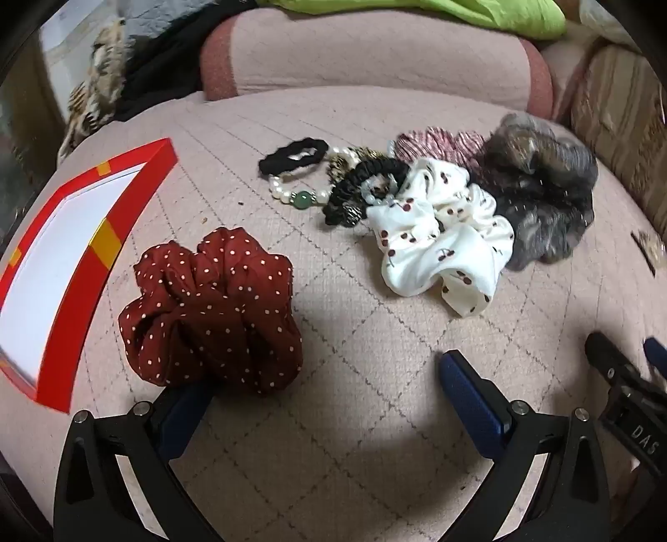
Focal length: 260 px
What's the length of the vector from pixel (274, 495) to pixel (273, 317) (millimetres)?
73
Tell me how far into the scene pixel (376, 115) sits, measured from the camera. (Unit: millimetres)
256
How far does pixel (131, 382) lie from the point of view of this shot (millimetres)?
95
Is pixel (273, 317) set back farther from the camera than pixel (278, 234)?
no
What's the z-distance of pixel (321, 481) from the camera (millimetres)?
76
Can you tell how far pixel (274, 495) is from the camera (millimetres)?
71
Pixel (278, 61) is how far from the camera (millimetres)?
347
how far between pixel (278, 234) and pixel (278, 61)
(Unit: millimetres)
435
